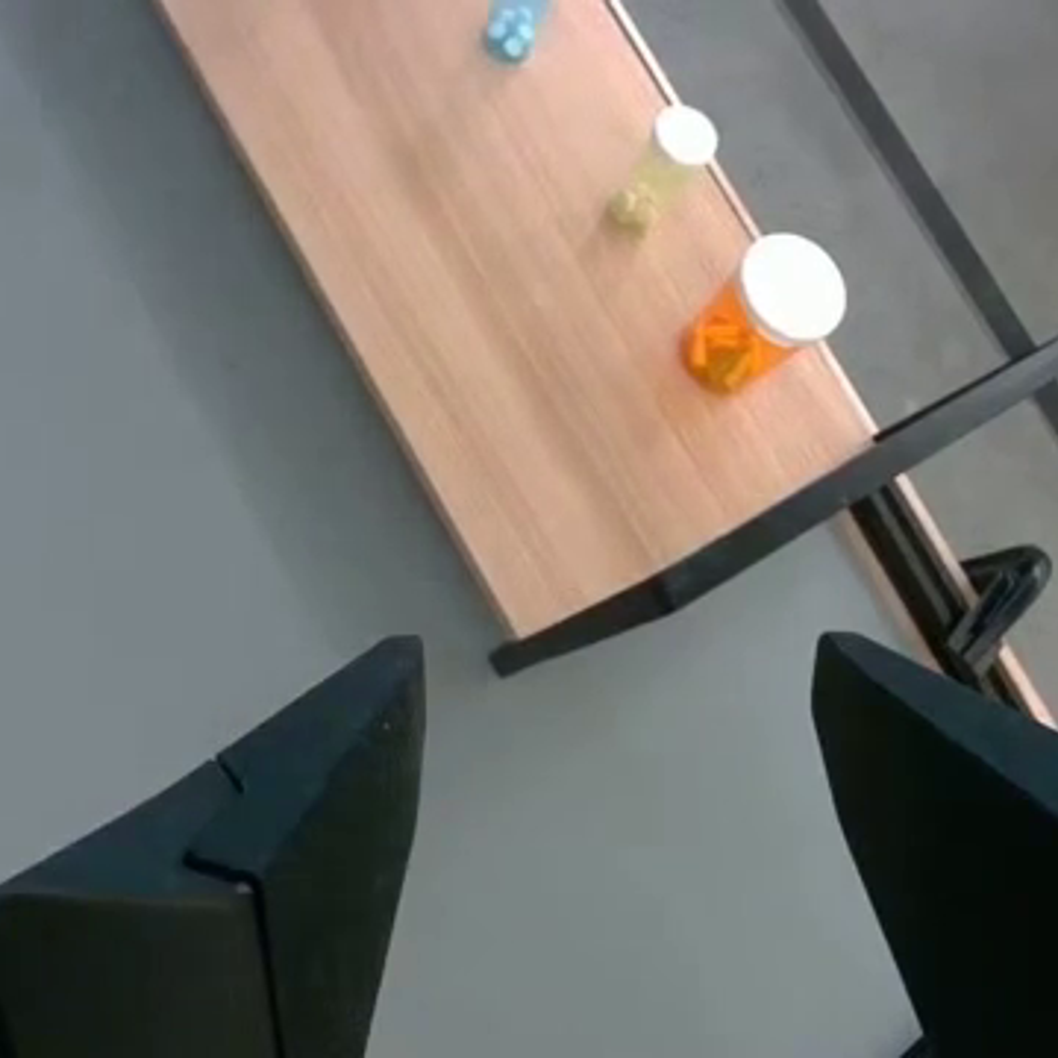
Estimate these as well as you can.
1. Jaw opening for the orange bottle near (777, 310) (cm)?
About 3.9 cm across.
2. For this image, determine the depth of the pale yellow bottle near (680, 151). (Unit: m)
I'd estimate 0.374 m.
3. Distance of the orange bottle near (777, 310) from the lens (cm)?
I'd say 36.2 cm.
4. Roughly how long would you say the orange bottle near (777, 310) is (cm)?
7.2 cm end to end.
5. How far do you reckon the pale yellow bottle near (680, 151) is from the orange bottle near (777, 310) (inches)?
Just about 2.9 in.
